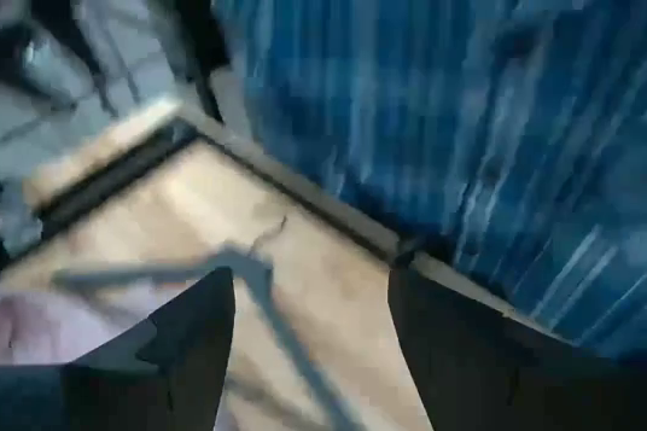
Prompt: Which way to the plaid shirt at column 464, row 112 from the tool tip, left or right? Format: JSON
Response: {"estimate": "right"}

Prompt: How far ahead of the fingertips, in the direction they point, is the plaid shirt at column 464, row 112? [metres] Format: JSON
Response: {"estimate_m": 0.230}

